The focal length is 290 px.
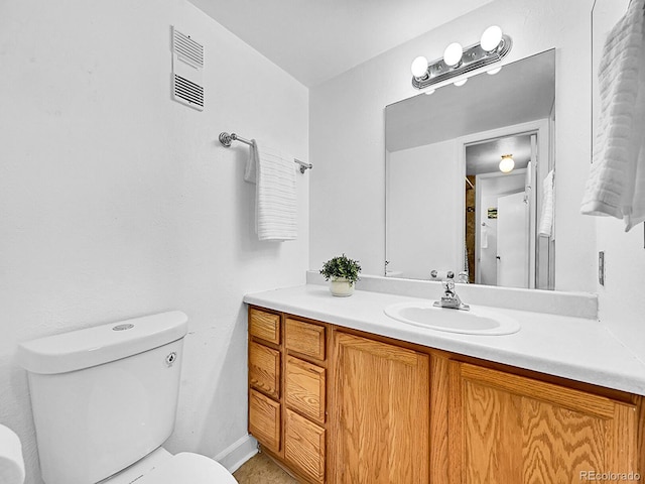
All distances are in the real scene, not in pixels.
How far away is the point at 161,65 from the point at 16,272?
0.93m

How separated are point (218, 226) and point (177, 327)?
21.2 inches

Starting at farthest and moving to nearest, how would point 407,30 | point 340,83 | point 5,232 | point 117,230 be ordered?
point 340,83, point 407,30, point 117,230, point 5,232

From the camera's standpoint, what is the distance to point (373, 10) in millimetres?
1329

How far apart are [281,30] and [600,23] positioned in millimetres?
1291

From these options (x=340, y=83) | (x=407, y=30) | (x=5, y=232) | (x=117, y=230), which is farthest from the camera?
(x=340, y=83)

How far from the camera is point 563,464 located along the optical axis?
0.70 metres

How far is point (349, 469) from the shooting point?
111cm

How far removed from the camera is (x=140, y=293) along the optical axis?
1129 mm

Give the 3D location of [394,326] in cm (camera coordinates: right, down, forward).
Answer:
(24, 29, 98)

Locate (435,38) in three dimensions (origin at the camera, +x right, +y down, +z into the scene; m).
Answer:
(0.57, -1.02, 1.45)

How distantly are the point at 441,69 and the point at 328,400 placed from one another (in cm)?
161

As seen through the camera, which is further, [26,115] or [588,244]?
[588,244]

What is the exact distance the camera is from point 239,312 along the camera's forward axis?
151 centimetres

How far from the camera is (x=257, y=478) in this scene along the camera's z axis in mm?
1386

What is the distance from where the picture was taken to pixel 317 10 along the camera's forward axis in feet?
4.37

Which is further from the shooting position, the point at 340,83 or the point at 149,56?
the point at 340,83

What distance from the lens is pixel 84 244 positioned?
0.99m

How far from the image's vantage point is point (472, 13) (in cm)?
134

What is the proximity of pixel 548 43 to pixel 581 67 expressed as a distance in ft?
0.53

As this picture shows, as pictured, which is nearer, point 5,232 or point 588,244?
point 5,232

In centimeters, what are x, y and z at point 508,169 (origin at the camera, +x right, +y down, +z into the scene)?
(82, -32, 127)

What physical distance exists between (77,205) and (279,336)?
3.08ft
